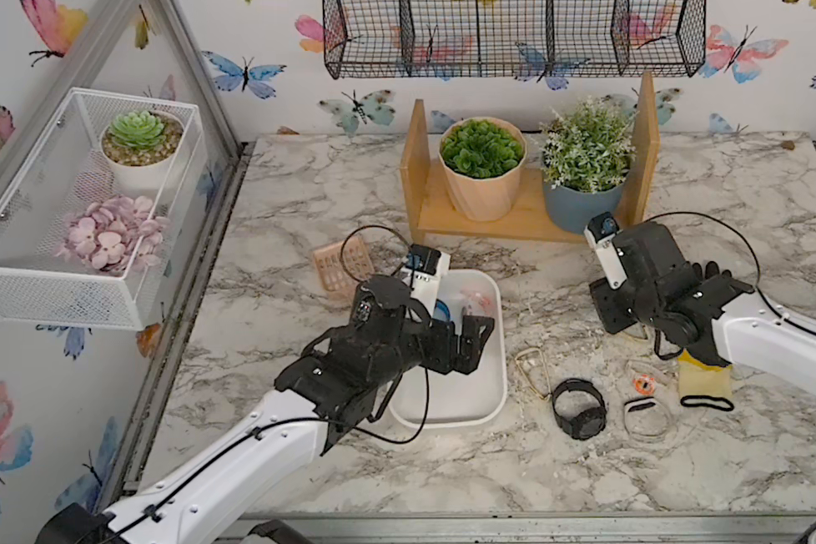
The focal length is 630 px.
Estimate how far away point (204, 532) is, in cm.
45.9
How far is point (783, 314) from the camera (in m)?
0.579
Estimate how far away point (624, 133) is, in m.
0.906
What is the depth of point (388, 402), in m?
0.727
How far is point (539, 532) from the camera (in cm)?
82.2
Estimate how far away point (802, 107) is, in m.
1.200
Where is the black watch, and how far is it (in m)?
(578, 405), 0.906 m
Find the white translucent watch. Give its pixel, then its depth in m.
(645, 417), 0.892 m
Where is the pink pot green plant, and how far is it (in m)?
(482, 158), 0.946 m
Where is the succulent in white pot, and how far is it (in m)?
(138, 148), 0.726 m
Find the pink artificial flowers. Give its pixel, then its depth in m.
(109, 233), 0.631 m
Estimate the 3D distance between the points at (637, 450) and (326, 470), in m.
0.426
